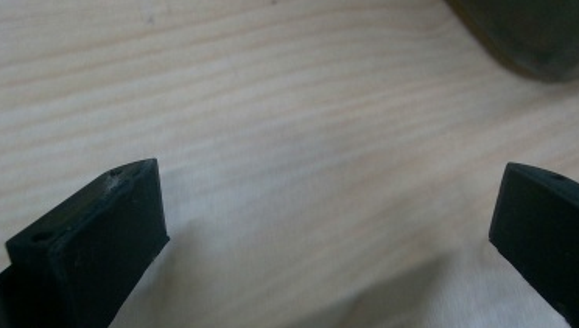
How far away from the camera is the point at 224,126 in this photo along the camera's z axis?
0.126 m

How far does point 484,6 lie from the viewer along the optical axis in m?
0.154

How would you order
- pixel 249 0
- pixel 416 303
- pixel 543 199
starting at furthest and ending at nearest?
pixel 249 0
pixel 416 303
pixel 543 199

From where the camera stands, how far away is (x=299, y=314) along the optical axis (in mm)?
99

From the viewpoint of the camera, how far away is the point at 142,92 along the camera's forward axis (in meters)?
0.131

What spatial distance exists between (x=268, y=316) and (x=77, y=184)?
7.6 centimetres

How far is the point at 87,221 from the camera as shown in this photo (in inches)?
2.45

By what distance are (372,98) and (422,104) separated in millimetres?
20

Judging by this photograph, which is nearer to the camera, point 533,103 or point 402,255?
point 402,255

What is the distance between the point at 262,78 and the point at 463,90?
8.4 centimetres

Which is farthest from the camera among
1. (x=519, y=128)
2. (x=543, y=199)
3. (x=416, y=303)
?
(x=519, y=128)

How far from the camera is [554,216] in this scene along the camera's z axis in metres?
0.070

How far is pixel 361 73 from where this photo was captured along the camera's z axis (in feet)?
0.460

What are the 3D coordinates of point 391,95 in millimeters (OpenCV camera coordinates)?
(41, -28, 136)

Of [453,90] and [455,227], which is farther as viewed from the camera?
[453,90]

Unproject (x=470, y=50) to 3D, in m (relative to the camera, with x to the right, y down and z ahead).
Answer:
(0.081, -0.051, 0.148)

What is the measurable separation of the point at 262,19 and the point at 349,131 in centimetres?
6.7

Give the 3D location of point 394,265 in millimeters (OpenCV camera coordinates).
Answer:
(33, 32, 106)

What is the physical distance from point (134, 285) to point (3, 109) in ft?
0.314

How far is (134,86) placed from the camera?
0.432ft

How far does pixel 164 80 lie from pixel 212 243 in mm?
69

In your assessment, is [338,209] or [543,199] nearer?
[543,199]

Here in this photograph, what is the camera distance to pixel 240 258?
10.5 cm
